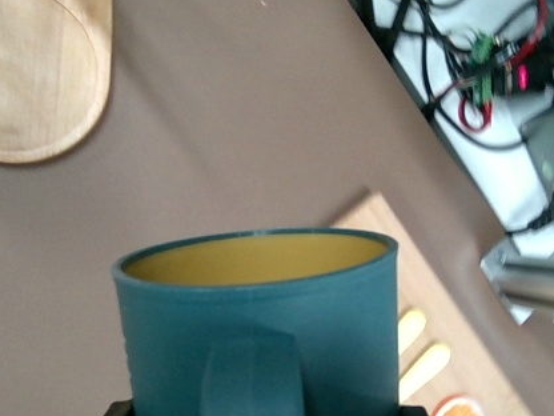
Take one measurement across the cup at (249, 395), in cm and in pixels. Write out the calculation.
Actual size ≈ 6.6 cm
Endpoints: (134, 397), (398, 393)
Size in the image = √((398 − 134)² + (397 − 393)²) = 264 px
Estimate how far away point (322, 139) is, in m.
0.448
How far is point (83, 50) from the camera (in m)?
0.379
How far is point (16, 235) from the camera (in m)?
0.380
